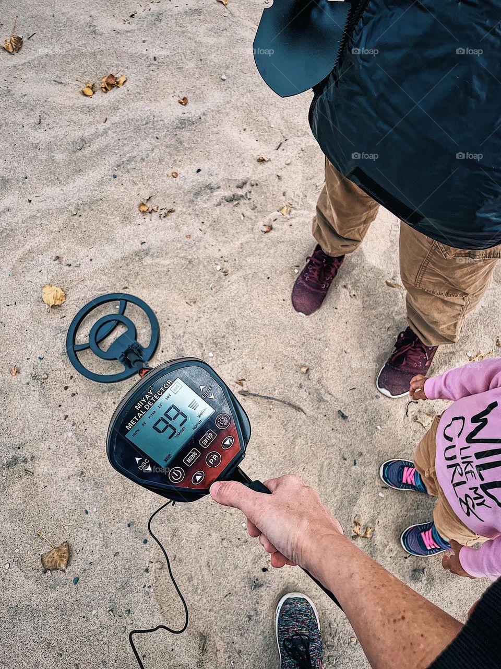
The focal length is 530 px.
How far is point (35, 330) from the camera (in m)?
0.760
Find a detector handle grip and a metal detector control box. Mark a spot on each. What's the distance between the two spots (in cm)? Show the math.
Detector handle grip: at (266, 491), depth ≈ 49.5 cm
Metal detector control box: at (178, 430), depth ≈ 54.3 cm
Offset across the image ≈ 10.1 cm
Depth offset = 54.3 - 49.5 = 4.8 cm
Distance = √(offset across the image² + depth offset²) = √(10.1² + 4.8²) = 11.2 cm
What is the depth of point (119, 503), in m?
0.696
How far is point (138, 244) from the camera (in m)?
0.810
